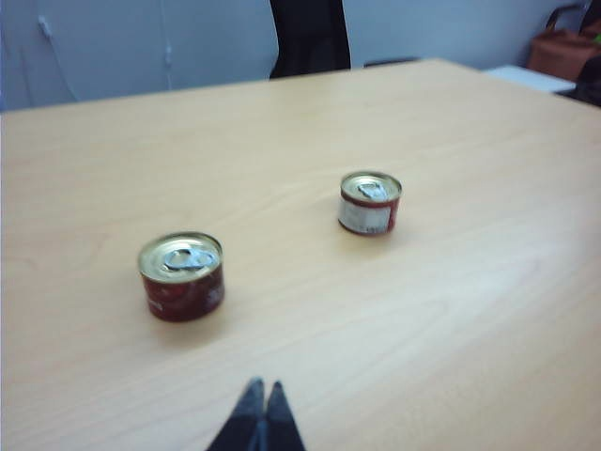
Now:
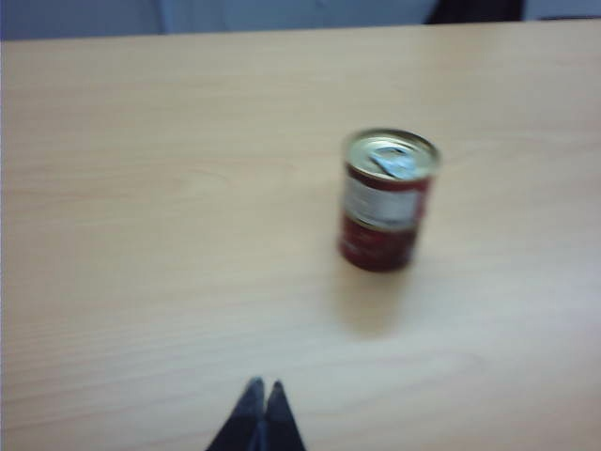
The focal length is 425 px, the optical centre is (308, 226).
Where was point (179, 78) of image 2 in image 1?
out of view
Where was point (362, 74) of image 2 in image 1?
[185, 131]
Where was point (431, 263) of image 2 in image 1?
[244, 302]
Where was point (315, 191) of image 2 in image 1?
[132, 254]
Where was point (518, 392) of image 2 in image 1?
[316, 404]
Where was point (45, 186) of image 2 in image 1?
out of view
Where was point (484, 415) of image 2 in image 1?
hidden
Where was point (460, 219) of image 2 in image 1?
[272, 255]
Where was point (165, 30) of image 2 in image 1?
out of view
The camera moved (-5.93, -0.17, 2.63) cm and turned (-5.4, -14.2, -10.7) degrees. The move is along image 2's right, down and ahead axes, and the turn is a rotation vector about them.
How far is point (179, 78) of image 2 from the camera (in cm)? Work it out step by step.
Match in image 1: out of view, so can't triangulate
Depth by eye ≈ 51.5 cm
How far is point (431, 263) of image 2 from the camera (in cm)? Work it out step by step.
Match in image 1: (244, 302)
Lens distortion: small
Without the rotation = (244, 302) rotated by (5.4, 14.2, 10.7) degrees = (341, 258)
Disparity in x = 341 - 431 = -90 px
Pixels from centre = 341 - 308 = 33 px
Depth = (focal length * move right - pixels from centre * move ahead) / disparity = (425 * (-5.93) - 33 * 2.63) / (-90) = (-2520.25 - 86.79) / (-90) = -2607.04 / (-90) = 29.0 cm
